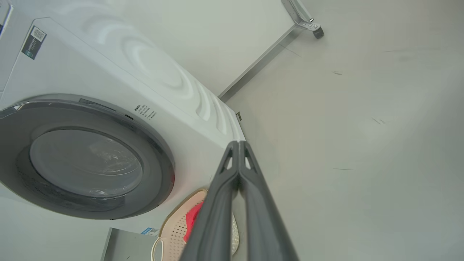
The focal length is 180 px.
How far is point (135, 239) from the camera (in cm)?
102.4
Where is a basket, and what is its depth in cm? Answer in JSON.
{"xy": [173, 231], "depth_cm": 66.1}
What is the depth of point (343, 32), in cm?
69.1
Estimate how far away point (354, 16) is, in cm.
68.8
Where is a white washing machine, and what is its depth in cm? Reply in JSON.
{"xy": [118, 131], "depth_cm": 42.7}
